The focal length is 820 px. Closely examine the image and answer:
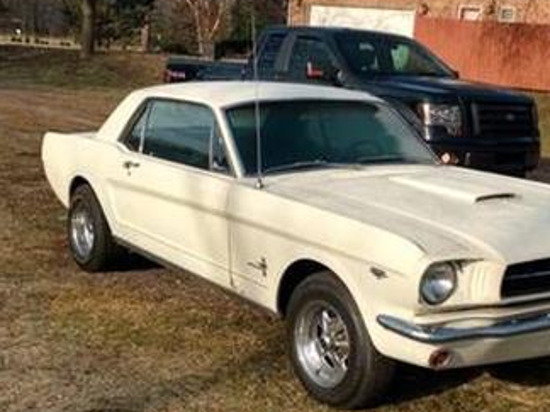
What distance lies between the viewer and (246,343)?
4.72m

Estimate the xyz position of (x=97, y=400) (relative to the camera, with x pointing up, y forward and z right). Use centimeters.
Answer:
(-93, 401, -84)

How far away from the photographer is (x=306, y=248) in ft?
12.7

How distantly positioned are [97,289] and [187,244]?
114cm

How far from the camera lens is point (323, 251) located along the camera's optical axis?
3.78 m

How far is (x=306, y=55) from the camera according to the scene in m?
9.01

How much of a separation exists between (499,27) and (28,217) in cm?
1815

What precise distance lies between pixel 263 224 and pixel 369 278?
0.79 metres

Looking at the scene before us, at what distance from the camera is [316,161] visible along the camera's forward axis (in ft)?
15.5

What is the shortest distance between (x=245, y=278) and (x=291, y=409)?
0.76m

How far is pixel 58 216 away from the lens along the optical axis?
25.7 ft

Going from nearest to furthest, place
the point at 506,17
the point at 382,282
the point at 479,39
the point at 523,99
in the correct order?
the point at 382,282 < the point at 523,99 < the point at 479,39 < the point at 506,17

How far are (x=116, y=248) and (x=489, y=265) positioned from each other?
10.3ft

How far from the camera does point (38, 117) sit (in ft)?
52.3

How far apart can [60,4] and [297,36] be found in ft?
86.6

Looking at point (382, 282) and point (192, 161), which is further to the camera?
point (192, 161)

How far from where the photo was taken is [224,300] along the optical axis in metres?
5.46

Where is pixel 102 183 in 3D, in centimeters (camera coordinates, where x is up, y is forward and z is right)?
(15, 574, -118)

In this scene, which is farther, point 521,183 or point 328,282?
point 521,183

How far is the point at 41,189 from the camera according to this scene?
9.13m

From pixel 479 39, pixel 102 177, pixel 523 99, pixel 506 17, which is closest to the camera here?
pixel 102 177

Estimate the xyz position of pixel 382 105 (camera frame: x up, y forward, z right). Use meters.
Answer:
(0.66, 5.36, 0.71)

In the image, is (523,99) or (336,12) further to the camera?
(336,12)
